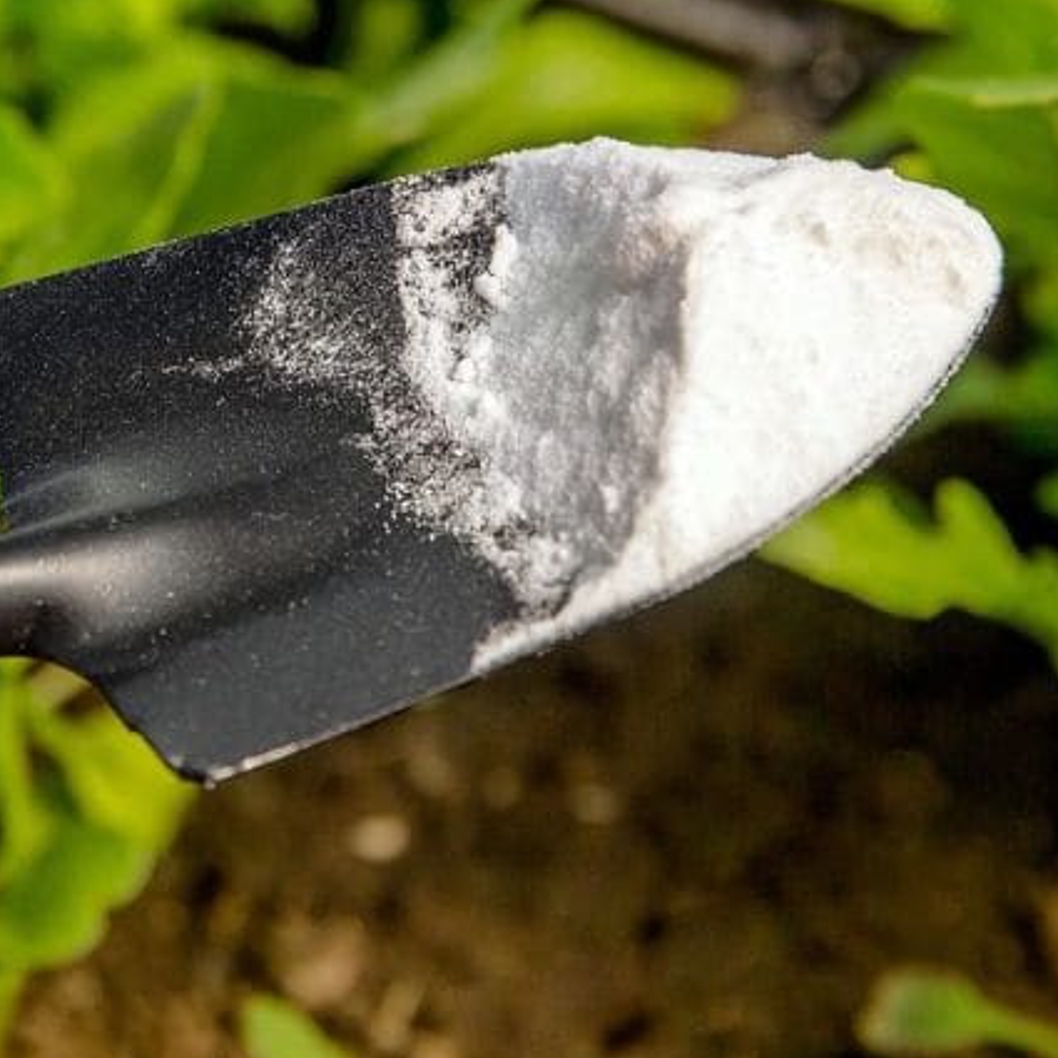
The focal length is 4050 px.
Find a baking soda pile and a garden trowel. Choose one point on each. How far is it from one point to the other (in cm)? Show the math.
Baking soda pile: at (641, 359), depth ≈ 35.9 cm
Garden trowel: at (163, 494), depth ≈ 37.5 cm
Difference across the image ≈ 4.4 cm
Depth difference = 37.5 − 35.9 = 1.6 cm
Total distance = √(difference across the image² + depth difference²) = √(4.4² + 1.6²) = 4.7 cm
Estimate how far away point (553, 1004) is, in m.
0.47
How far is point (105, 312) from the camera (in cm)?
38.9
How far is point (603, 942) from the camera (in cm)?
47.9
